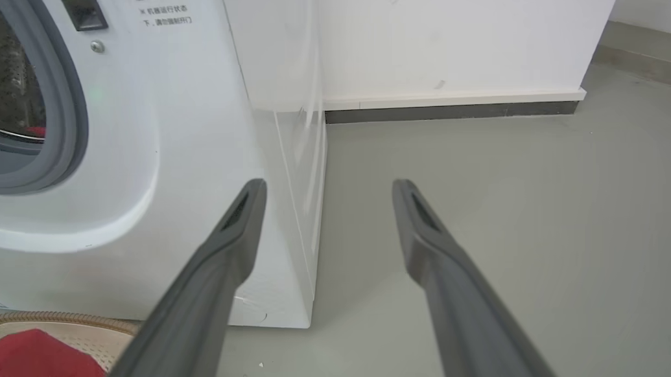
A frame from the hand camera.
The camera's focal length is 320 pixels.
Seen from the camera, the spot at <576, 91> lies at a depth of 824 mm.
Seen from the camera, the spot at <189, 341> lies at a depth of 64 mm.
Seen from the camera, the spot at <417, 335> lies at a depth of 513 mm.
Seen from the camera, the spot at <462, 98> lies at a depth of 852 mm.
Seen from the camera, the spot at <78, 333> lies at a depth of 415 mm.
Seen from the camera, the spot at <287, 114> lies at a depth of 353 mm.
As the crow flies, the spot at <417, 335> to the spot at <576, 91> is 761 mm.
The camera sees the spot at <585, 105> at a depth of 906 mm.
